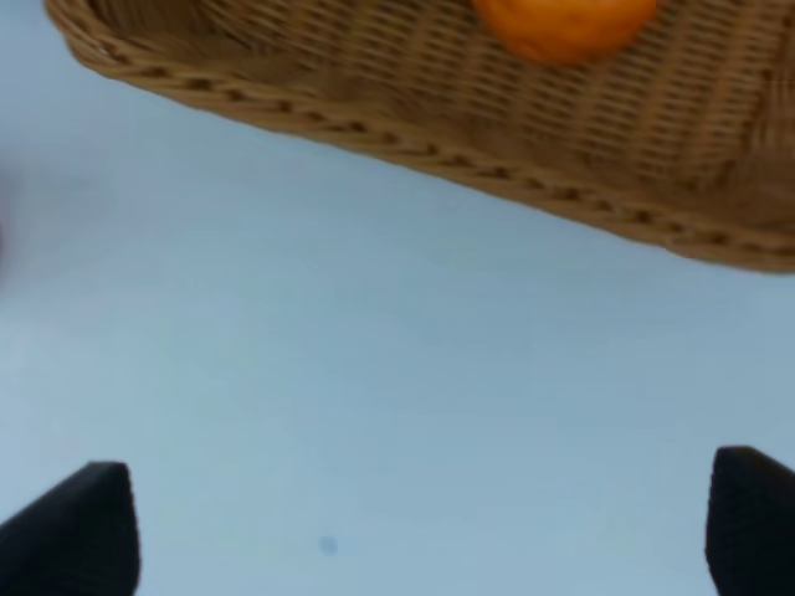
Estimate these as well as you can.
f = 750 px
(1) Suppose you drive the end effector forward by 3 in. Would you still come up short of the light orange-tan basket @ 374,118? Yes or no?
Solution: Yes
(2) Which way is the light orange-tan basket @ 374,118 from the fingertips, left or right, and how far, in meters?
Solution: 0.011 m left
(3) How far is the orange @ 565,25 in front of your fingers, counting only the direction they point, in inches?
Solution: 7.1 in
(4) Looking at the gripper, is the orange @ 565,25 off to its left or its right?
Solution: Right
